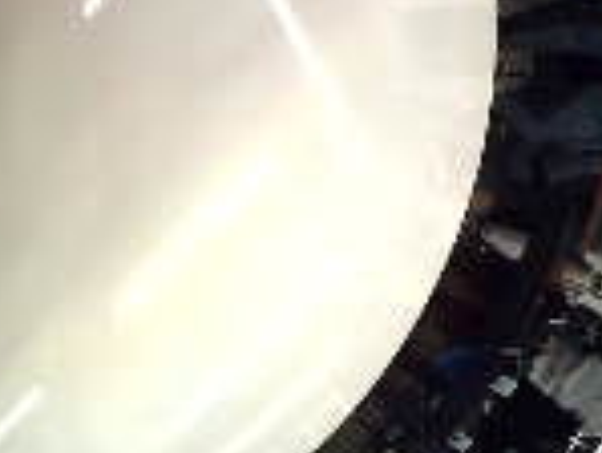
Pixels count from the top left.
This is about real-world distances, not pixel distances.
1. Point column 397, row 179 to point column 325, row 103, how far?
The distance is about 70 millimeters.
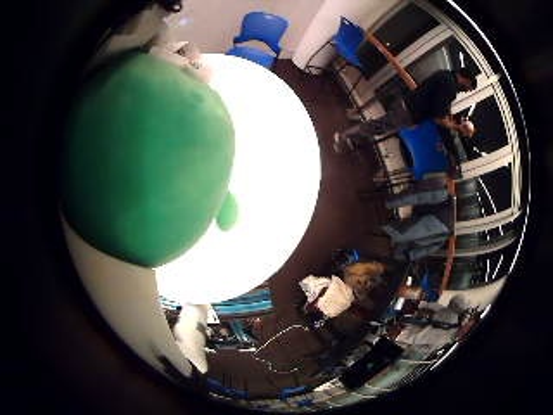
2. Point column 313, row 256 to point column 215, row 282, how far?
The distance is about 1113 millimeters.
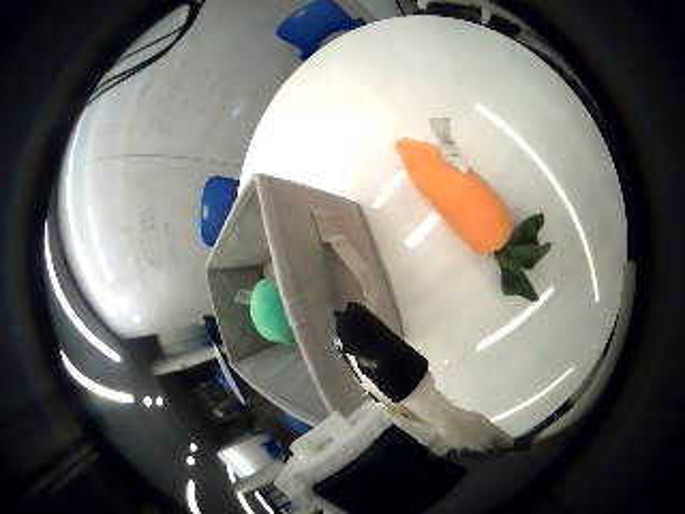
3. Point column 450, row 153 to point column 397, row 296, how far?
The distance is about 185 millimeters.
